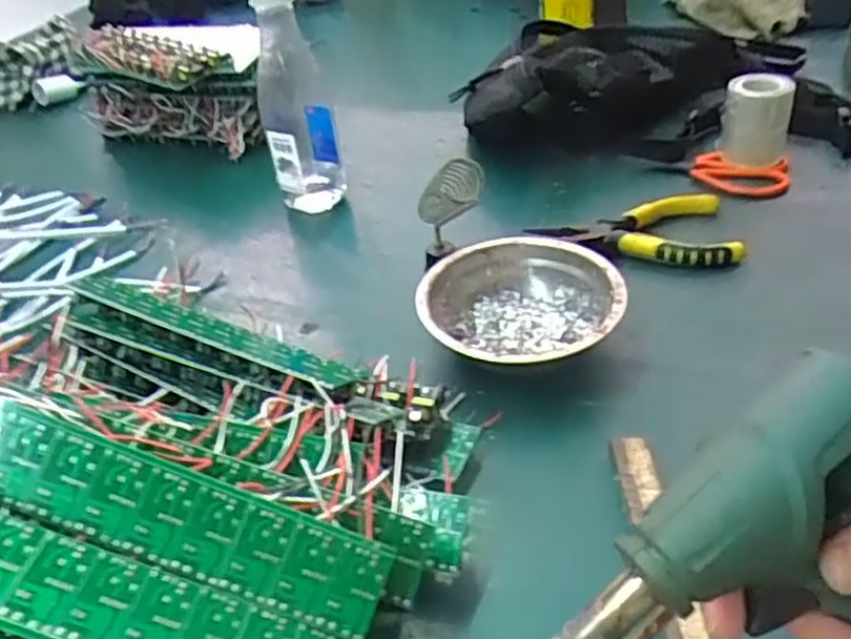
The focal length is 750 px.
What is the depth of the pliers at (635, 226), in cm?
56.1
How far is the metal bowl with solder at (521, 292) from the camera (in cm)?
49.2
